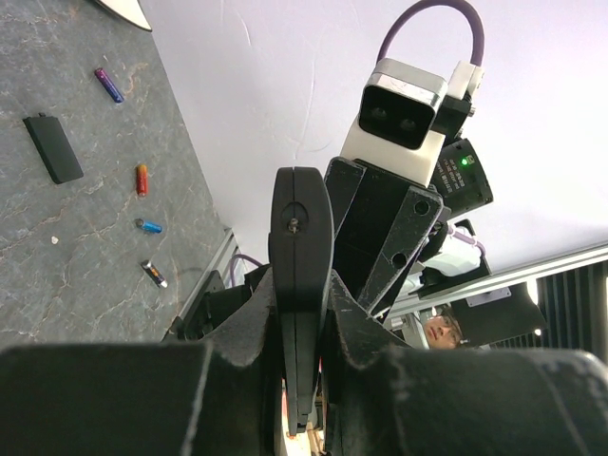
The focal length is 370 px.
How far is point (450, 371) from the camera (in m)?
0.03
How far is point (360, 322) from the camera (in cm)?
9.1
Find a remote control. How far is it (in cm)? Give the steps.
Position in the image: (299, 218)
Endpoints: (275, 301), (327, 301)
Size in pixels = 327 - 275 = 52 px
True size: about 1.2 cm
Distance = focal length * true size / size in pixels = 370 * 1.2 / 52 = 8.5 cm
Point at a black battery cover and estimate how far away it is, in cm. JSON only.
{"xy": [53, 148], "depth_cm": 31.8}
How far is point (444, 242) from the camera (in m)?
0.43
